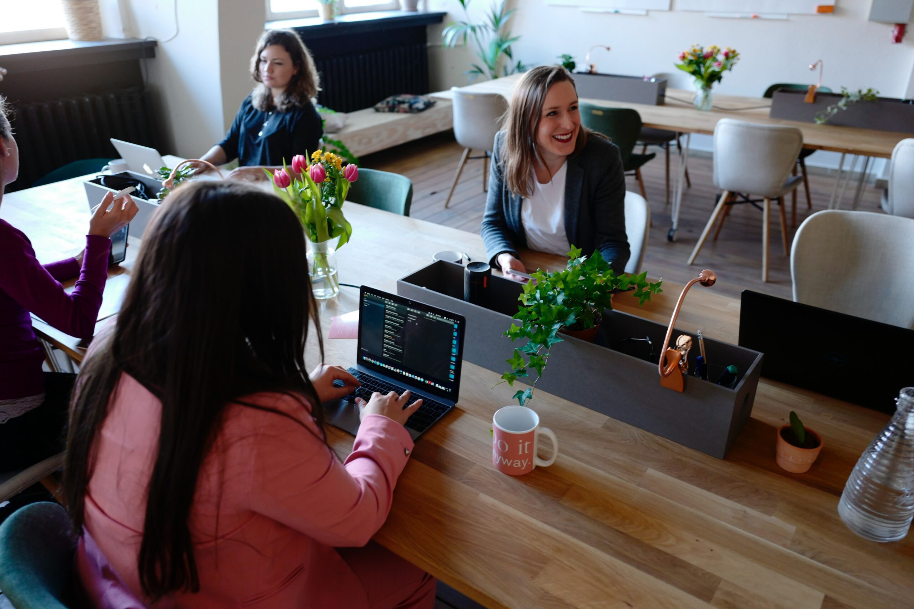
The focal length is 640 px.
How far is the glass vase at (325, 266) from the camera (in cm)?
182.5
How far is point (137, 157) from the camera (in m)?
2.385
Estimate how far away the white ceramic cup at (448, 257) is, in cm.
179.2
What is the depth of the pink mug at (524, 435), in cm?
116.0
